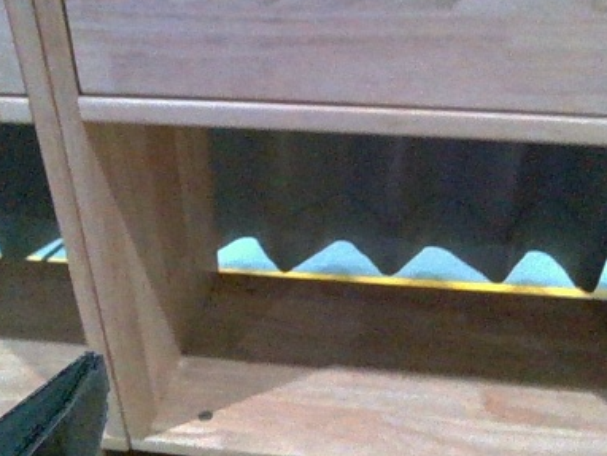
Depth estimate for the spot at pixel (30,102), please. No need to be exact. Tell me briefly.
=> Looks like 443 millimetres.
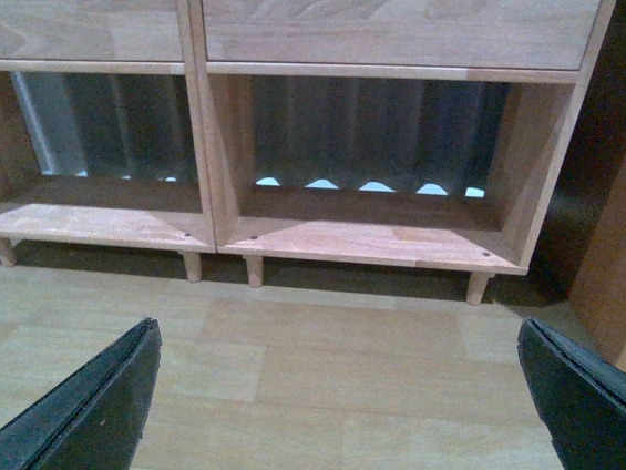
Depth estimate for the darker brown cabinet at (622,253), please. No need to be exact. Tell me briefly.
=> Looks like 732 millimetres.
